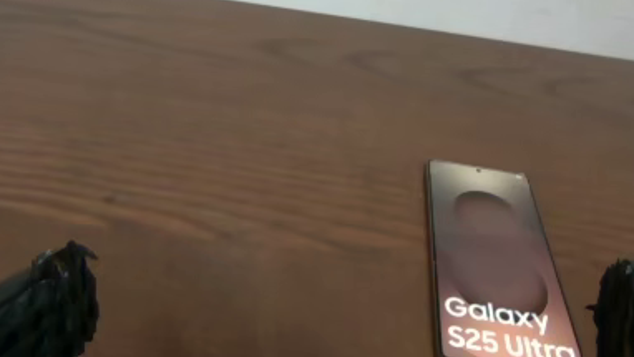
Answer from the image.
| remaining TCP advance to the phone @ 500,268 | 6.9 in |
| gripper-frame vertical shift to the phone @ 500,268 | down 6.4 in |
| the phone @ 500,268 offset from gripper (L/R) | right 3.6 in |
